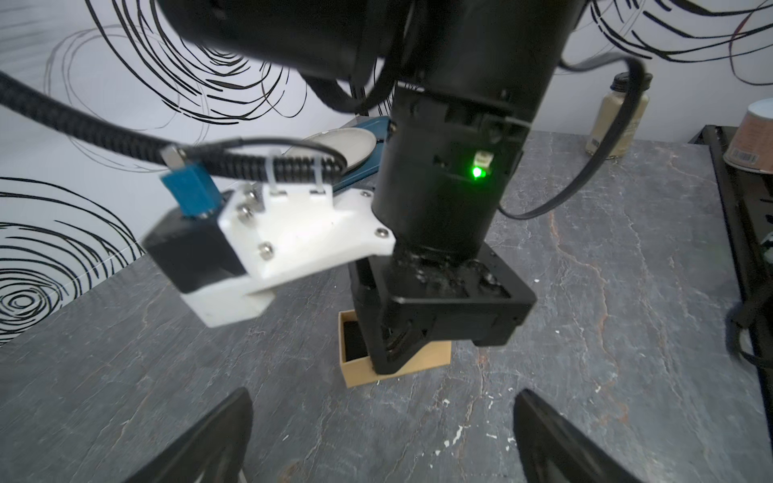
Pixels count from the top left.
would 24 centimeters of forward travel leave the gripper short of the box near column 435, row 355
No.

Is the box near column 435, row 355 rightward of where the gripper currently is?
Yes.

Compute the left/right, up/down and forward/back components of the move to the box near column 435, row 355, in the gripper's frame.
4.3 centimeters right, 9.4 centimeters down, 10.1 centimeters forward.

